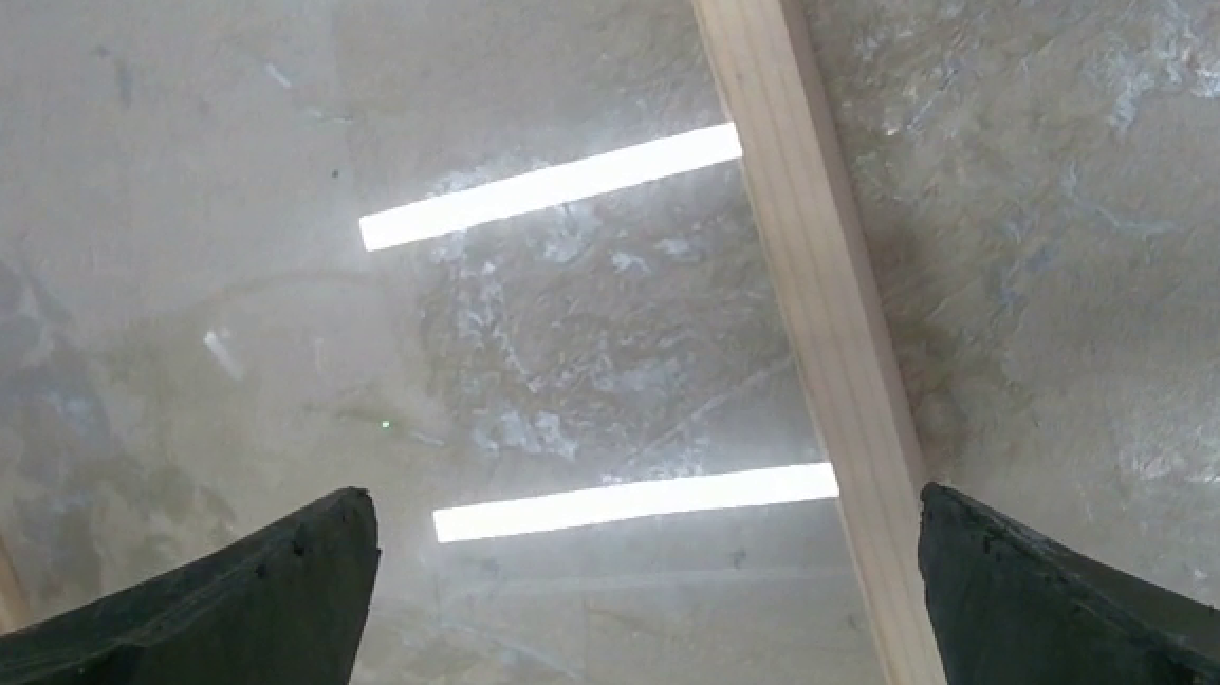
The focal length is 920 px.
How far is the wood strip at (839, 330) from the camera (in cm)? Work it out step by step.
Actual size ≈ 2.0 cm
Opposite edges: (793, 343), (882, 318)
Size in pixels = √((882 - 793)² + (343 - 318)²) = 92 px
Depth = focal length × actual size / size in pixels = 920 × 2.0 / 92 = 20.0 cm
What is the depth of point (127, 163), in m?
0.26
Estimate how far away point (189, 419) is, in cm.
27.2
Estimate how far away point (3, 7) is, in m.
0.26
